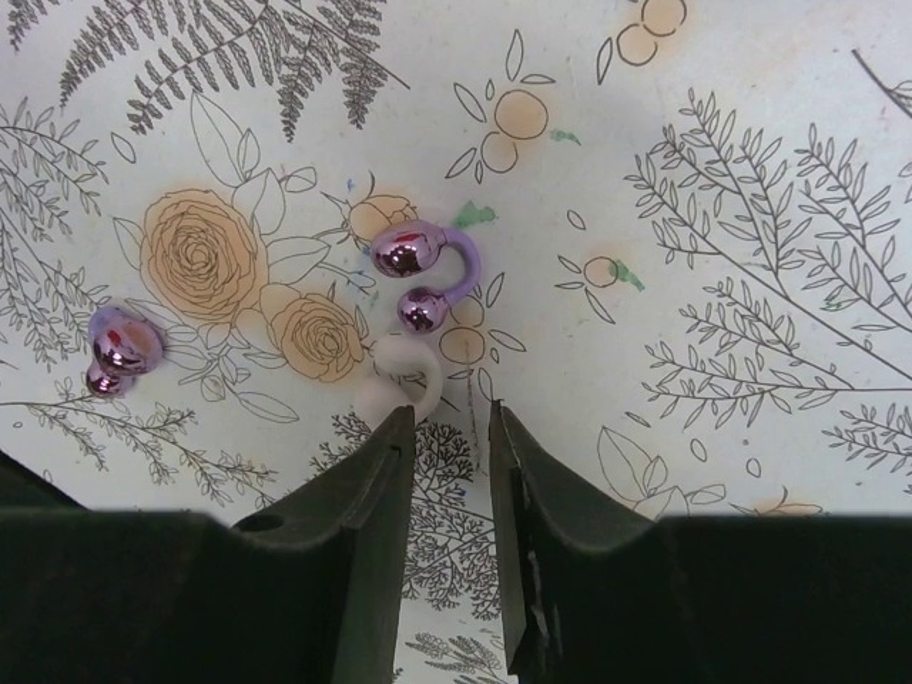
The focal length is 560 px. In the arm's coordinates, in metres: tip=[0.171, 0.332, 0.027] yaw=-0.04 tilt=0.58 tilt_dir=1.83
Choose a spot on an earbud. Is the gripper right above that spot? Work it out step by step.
Earbud: pixel (406, 248)
Going straight down, the gripper lands at: (460, 400)
Error right in the image ≈ -0.011 m
Error up in the image ≈ 0.046 m
Image right, in the arm's axes = (cos(yaw), sin(yaw)) = (cos(-0.04), sin(-0.04)) = (0.999, -0.040)
Image up, in the arm's axes = (-sin(yaw), cos(yaw)) = (0.040, 0.999)
Move = error right × image right + error up × image up = -0.011 × (0.999, -0.040) + 0.046 × (0.040, 0.999) = (-0.009, 0.046) m
New position = tip + move = (0.171, 0.332) + (-0.009, 0.046) = (0.162, 0.378) m
Distance to move = √((-0.009)² + 0.046²) = 0.047 m
Lined up (within 0.02 m)? 0.047 ≥ 0.02, so no
